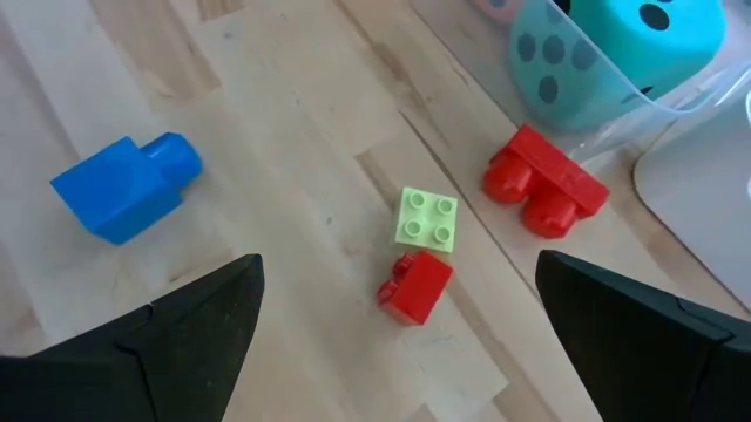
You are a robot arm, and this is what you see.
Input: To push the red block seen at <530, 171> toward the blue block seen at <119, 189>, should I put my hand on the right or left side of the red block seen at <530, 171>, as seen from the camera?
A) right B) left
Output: A
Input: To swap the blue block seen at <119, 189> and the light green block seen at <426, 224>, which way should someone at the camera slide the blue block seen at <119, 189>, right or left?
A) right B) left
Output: A
